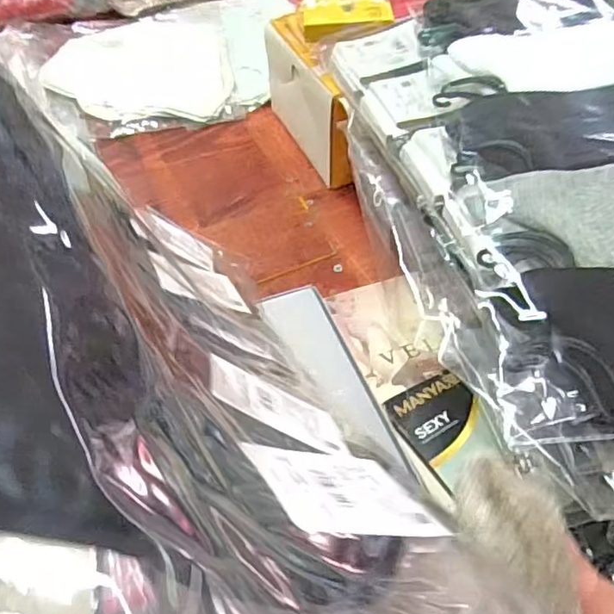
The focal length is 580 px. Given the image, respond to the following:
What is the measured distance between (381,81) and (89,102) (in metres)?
0.529

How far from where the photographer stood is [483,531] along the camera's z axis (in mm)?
229

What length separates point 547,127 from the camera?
1.407 ft

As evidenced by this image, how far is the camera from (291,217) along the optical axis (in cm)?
72.5

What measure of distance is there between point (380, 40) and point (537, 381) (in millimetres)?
382

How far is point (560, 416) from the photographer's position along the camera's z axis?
13.46 inches

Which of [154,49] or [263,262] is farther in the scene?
[154,49]

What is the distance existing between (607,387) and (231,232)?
48.1 cm

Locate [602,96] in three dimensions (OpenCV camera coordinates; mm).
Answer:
(210, -149, 439)

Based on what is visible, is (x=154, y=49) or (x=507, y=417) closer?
(x=507, y=417)

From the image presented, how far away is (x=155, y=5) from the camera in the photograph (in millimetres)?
1062

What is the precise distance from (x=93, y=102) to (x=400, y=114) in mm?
562

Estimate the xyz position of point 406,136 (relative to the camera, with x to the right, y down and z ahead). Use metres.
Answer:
(0.082, -0.140, 0.500)

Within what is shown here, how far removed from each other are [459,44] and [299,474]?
44.4 centimetres

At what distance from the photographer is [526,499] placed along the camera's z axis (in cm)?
22.6

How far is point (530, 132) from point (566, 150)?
1.30 inches

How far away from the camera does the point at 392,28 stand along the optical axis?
1.927ft

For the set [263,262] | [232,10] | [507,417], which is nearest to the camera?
[507,417]

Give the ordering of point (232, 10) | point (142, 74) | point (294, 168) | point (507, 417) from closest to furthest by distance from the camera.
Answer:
point (507, 417), point (294, 168), point (142, 74), point (232, 10)

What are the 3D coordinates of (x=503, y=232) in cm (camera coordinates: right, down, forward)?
(12.9, -4.8, 39.5)

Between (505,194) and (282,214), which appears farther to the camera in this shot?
(282,214)

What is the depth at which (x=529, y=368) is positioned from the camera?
359mm

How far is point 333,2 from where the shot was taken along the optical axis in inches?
27.61
